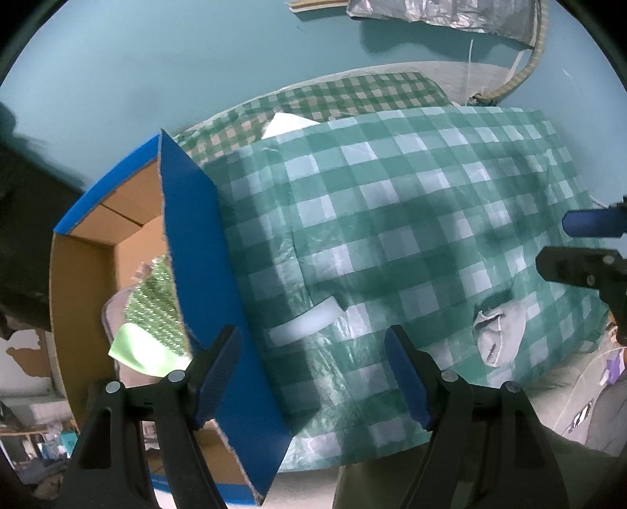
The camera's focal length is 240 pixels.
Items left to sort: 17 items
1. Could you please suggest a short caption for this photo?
A gripper hovers over a work surface with a green checked covering and an open box.
2. Work out how far the point at (424,370) is from the camera's viewpoint. (in centimetres)
7.5
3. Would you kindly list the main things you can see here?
In view are a blue-edged cardboard box holding some fabrics, green and white checked coverings, a small grey cloth, a white rolled or strip-like piece, and dark gripper parts.
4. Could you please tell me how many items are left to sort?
There are 17 items left to sort.
5. Depth order question: does the blue cardboard box located at (204,250) come after the point at (510,179) going away from the camera? Answer yes or no.
no
6. Need depth of the white strip located at (306,322) from the camera. (in centimetres)
20.8
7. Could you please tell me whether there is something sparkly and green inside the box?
Yes, there is.
